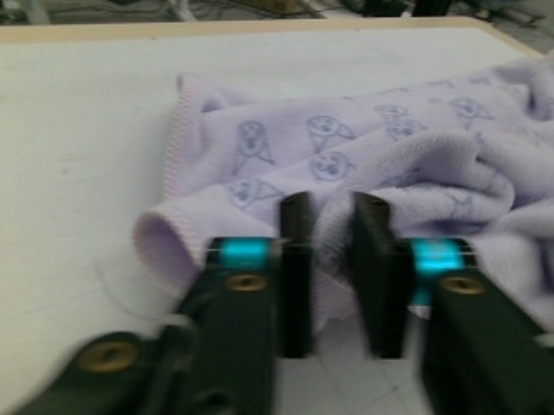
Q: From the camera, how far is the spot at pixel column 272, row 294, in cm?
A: 7 cm
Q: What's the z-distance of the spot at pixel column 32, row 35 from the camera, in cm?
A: 28 cm
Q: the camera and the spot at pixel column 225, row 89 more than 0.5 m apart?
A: no
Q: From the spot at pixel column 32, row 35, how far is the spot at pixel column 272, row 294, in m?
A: 0.31 m
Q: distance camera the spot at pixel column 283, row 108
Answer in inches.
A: 8 in
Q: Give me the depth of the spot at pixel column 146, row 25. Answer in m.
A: 0.35 m
